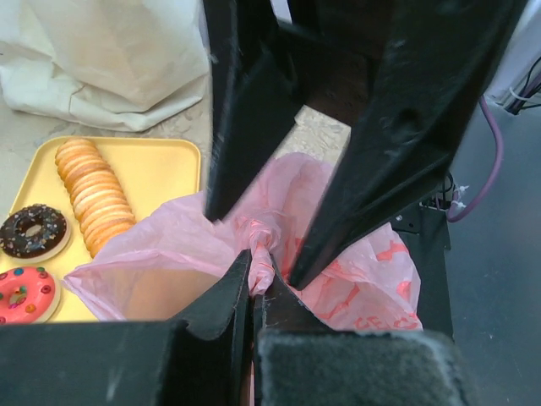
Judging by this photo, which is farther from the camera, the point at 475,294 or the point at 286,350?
the point at 475,294

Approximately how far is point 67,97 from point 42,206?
186mm

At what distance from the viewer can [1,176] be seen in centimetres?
43.0

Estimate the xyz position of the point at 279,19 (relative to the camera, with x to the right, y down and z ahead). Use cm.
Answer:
(0.1, -7.5, 13.2)

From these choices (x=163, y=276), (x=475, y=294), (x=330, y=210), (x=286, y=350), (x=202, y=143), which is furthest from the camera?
(x=202, y=143)

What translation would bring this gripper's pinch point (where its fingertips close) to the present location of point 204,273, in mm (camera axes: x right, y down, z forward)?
(-37, 18, 57)

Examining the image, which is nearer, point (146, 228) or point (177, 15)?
point (146, 228)

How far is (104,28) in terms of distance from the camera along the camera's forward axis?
1.124 feet

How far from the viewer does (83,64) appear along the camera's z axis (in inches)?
16.11

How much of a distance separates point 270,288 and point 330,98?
0.096 m

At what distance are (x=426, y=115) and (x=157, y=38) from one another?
1.278ft

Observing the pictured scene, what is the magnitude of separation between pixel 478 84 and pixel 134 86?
0.445 metres

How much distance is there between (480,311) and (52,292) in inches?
19.24

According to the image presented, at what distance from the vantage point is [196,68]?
49.1 cm

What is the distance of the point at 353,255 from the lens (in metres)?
0.200

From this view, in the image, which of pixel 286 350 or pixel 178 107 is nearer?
pixel 286 350

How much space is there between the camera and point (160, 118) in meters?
0.510

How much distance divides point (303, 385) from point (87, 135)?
0.552 metres

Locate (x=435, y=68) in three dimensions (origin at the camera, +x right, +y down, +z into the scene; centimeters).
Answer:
(3.8, -3.3, 7.8)

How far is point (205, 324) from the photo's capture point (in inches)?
2.85

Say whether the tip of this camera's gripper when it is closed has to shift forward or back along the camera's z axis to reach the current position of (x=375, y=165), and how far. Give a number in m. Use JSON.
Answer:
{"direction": "back", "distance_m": 0.048}

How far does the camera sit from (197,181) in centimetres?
45.4

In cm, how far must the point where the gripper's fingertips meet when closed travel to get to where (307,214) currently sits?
5.3

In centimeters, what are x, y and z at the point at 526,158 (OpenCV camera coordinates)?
(44.5, -8.4, 57.9)

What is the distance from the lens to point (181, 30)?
41.4 cm

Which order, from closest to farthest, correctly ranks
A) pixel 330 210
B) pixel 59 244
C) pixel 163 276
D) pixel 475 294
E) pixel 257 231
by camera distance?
pixel 330 210 → pixel 257 231 → pixel 163 276 → pixel 59 244 → pixel 475 294

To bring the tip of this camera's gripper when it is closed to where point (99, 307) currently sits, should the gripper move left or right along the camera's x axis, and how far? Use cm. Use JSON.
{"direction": "left", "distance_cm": 8.9}
